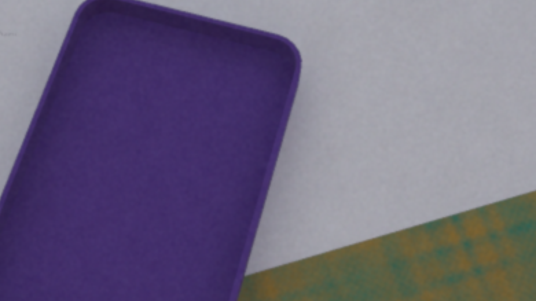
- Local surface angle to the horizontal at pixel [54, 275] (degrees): 0
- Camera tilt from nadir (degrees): 24
